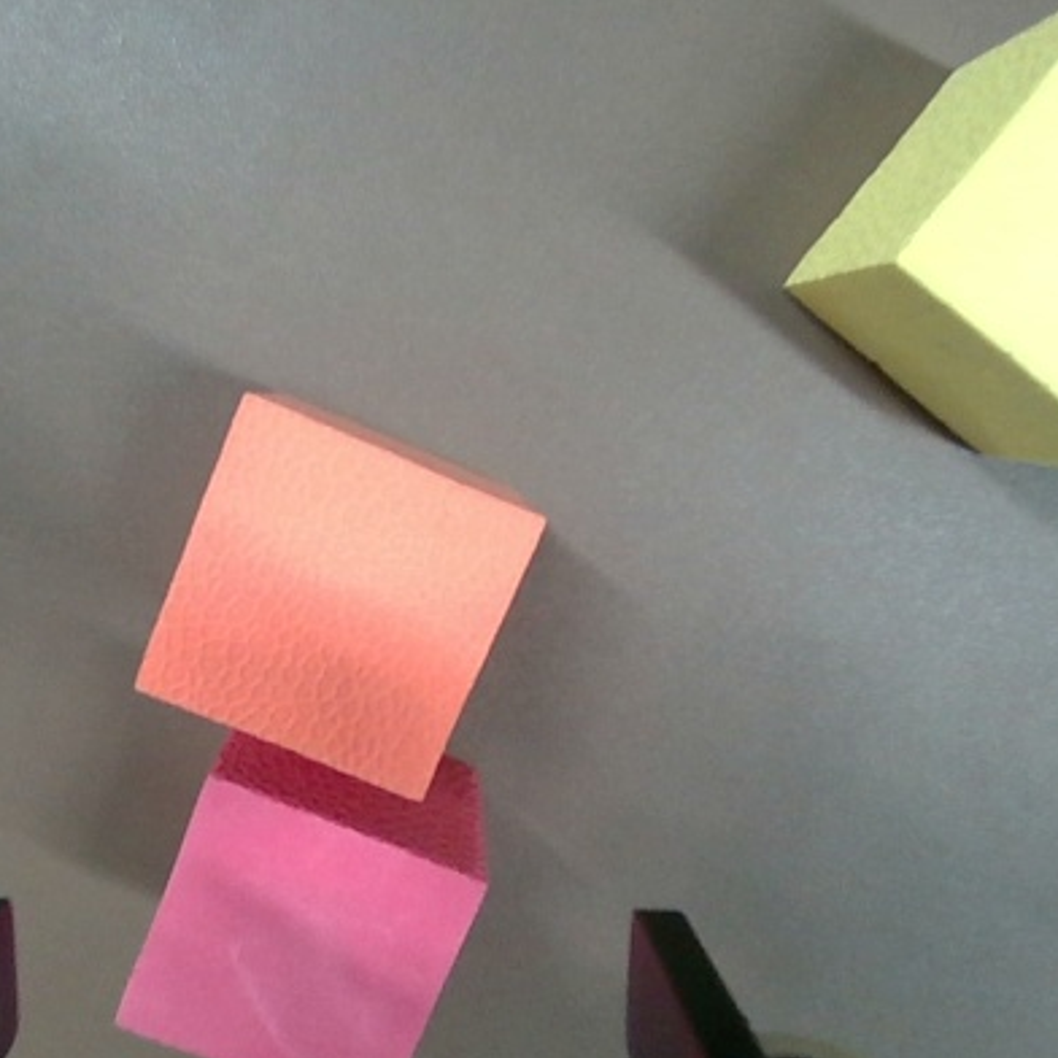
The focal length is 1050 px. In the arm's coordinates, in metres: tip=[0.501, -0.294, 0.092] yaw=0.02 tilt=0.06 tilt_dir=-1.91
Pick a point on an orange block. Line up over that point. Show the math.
Orange block: at (354, 568)
Spot straight below the gripper: (341, 852)
Error right in the image: about 0.005 m
Error up in the image: about 0.057 m
Image right, in the arm's axes = (cos(yaw), sin(yaw)) = (cos(0.02), sin(0.02)) = (1.000, 0.020)
Image up, in the arm's axes = (-sin(yaw), cos(yaw)) = (-0.020, 1.000)
Move = error right * image right + error up * image up = 0.005 * (1.000, 0.020) + 0.057 * (-0.020, 1.000) = (0.004, 0.057) m
New position = tip + move = (0.501, -0.294) + (0.004, 0.057) = (0.505, -0.237) m
Distance to move = sqrt(0.004^2 + 0.057^2) = 0.057 m
Lined up already (within 0.02 m)? 0.057 >= 0.02, so no
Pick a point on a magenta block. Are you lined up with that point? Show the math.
Magenta block: at (322, 894)
Spot straight below the gripper: (341, 852)
Error right in the image: about -0.003 m
Error up in the image: about -0.009 m
Image right, in the arm's axes = (cos(yaw), sin(yaw)) = (cos(0.02), sin(0.02)) = (1.000, 0.020)
Image up, in the arm's axes = (-sin(yaw), cos(yaw)) = (-0.020, 1.000)
Move = error right * image right + error up * image up = -0.003 * (1.000, 0.020) + (-0.009) * (-0.020, 1.000) = (-0.003, -0.009) m
New position = tip + move = (0.501, -0.294) + (-0.003, -0.009) = (0.498, -0.303) m
Distance to move = sqrt((-0.003)^2 + (-0.009)^2) = 0.009 m
Lined up (within 0.02 m)? 0.009 < 0.02, so yes
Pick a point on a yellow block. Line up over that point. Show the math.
Yellow block: at (1037, 260)
Spot straight below the gripper: (341, 852)
Error right in the image: about 0.126 m
Error up in the image: about 0.109 m
Image right, in the arm's axes = (cos(yaw), sin(yaw)) = (cos(0.02), sin(0.02)) = (1.000, 0.020)
Image up, in the arm's axes = (-sin(yaw), cos(yaw)) = (-0.020, 1.000)
Move = error right * image right + error up * image up = 0.126 * (1.000, 0.020) + 0.109 * (-0.020, 1.000) = (0.124, 0.112) m
New position = tip + move = (0.501, -0.294) + (0.124, 0.112) = (0.625, -0.182) m
Distance to move = sqrt(0.124^2 + 0.112^2) = 0.167 m
Lined up already (within 0.02 m)? 0.167 >= 0.02, so no
